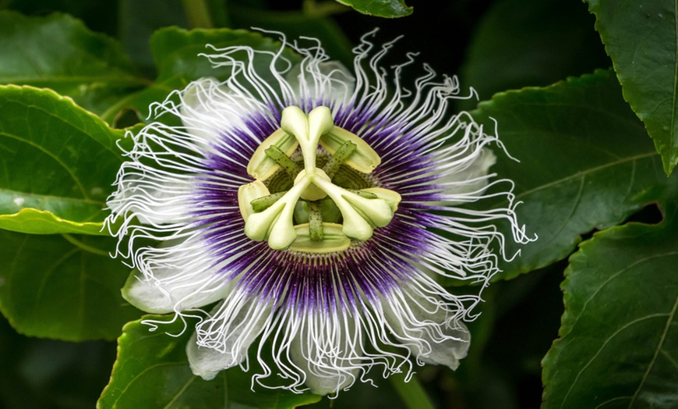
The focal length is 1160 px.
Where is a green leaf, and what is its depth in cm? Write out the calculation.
Location: (571, 161)
Opposite edges: (556, 260), (584, 76)
Span in pixels = sqrt((584 - 556)**2 + (260 - 76)**2) = 186 px
Actual span ~ 3.3 cm
Distance from the camera = focal length * actual span / span in pixels = 1160 * 3.3 / 186 = 20.6 cm
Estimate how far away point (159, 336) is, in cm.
19.4
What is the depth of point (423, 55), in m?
0.25
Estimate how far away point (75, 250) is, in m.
0.21
